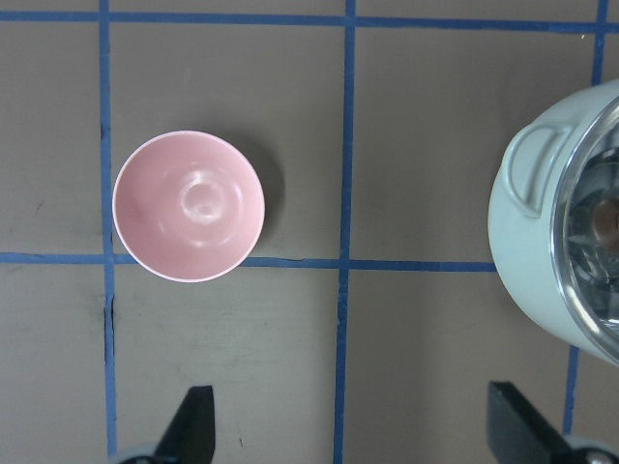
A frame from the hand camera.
> Could you estimate how far the spot at column 455, row 193 is from the camera?
17.5 inches
> how far away is the spot at column 455, row 193 from the spot at column 48, row 321
17.0 inches
> What depth would a depth sensor at the camera report for the spot at column 555, row 396?
18.1 inches
> Tell me how far into the scene the spot at column 485, row 99 sits, measured from the camera.
17.1 inches
> How much distance separates the camera from the spot at column 48, row 321?
18.1 inches
